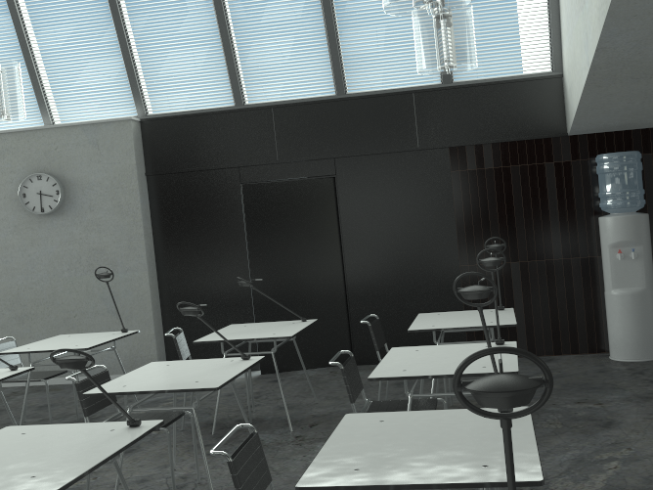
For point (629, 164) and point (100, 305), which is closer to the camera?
point (629, 164)

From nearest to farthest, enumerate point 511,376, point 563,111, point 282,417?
point 511,376 < point 282,417 < point 563,111

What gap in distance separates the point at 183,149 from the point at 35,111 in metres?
1.58

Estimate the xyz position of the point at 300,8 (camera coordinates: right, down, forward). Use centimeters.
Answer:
(-24, -216, 793)

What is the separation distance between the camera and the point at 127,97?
845 centimetres

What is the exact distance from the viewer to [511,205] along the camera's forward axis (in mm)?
7875

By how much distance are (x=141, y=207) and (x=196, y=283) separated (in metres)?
0.90

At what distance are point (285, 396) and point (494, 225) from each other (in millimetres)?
2489

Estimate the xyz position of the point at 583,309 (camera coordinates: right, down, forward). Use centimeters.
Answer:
(232, 58, 781)

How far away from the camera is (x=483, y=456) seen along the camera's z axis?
2.64 metres

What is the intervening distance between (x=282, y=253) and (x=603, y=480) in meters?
4.40

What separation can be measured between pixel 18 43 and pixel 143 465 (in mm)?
4895

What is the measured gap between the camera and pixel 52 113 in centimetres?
867

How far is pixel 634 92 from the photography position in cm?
650

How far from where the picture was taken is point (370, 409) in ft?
14.8

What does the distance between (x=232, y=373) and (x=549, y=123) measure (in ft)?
14.7

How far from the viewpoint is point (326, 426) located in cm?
592

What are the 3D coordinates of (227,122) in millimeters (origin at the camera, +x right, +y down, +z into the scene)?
(-951, -1172, 8341)

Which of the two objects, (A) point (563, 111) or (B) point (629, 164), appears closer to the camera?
(B) point (629, 164)

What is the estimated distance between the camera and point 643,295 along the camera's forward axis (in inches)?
285

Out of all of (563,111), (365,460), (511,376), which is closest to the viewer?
(511,376)

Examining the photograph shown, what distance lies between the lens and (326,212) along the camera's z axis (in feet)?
27.0

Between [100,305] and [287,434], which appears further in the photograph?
[100,305]
